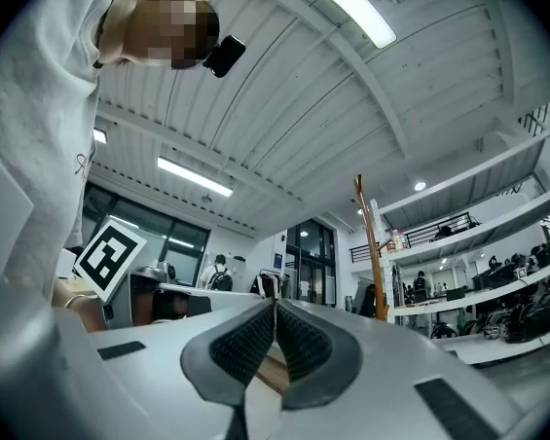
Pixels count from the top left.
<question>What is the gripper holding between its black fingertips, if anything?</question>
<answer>Nothing can be clearly seen held.</answer>
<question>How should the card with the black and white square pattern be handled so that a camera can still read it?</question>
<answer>Keep it flat, clean and uncovered.</answer>
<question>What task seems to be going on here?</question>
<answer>Unclear; a person is standing beside the gripper.</answer>
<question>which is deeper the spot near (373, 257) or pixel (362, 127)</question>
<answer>pixel (362, 127)</answer>
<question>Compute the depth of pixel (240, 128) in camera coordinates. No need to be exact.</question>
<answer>6 feet</answer>
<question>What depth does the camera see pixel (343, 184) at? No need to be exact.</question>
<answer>7 feet</answer>
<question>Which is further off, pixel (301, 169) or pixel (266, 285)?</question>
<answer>pixel (266, 285)</answer>
